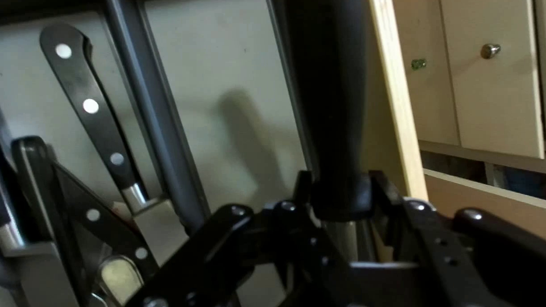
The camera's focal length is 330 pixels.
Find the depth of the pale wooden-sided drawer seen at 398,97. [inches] 6.8
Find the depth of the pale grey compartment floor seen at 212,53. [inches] 9.2
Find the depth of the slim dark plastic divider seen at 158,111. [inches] 8.0
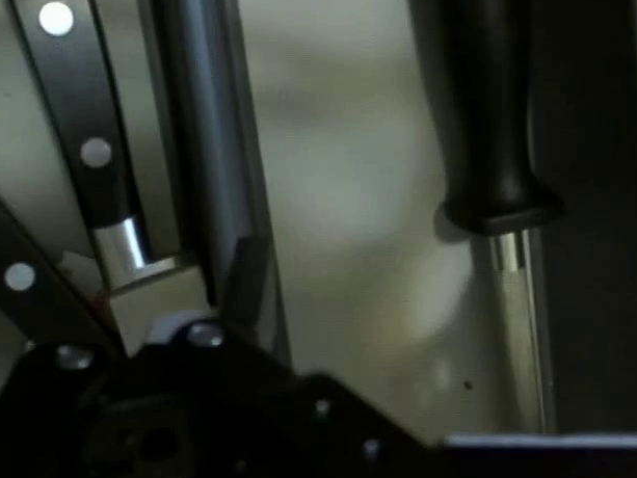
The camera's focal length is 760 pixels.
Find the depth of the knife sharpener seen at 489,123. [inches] 8.5
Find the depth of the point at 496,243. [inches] 9.4
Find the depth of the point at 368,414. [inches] 3.7
